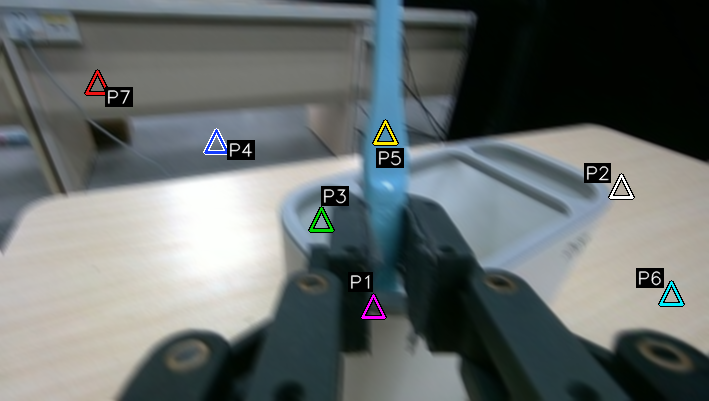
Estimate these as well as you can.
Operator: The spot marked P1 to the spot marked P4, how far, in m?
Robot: 2.021 metres
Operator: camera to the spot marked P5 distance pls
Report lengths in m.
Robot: Looks like 0.093 metres.
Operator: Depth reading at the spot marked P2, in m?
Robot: It's roughly 0.422 metres from the lens.
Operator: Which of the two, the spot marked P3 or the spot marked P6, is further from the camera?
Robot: the spot marked P6
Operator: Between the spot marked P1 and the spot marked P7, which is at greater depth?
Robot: It's the spot marked P7.
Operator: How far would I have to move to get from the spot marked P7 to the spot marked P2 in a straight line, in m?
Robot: My estimate is 1.440 metres.
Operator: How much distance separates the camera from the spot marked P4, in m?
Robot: It's about 1.936 metres away.
